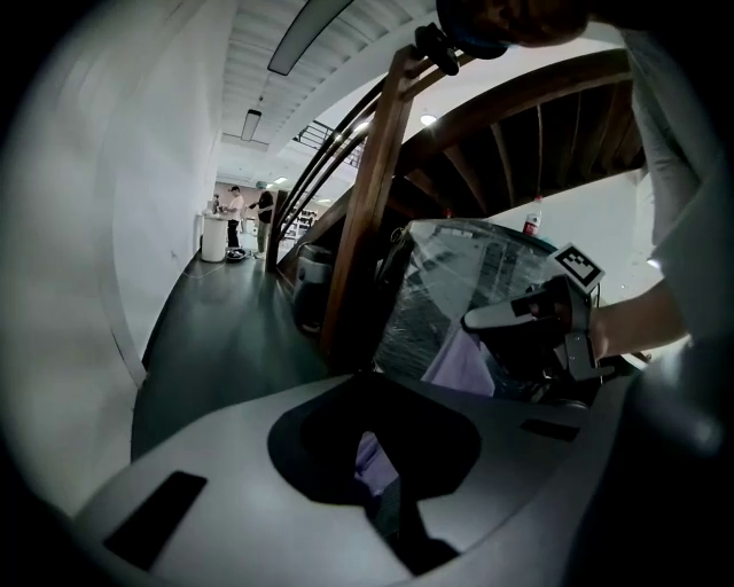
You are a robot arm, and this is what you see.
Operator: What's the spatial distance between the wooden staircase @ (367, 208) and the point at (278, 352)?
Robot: approx. 109.9 cm
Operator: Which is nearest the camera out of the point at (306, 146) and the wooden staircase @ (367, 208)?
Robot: the wooden staircase @ (367, 208)
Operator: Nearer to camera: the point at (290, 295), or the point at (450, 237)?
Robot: the point at (450, 237)
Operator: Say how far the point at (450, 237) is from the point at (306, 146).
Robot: approx. 470.7 cm
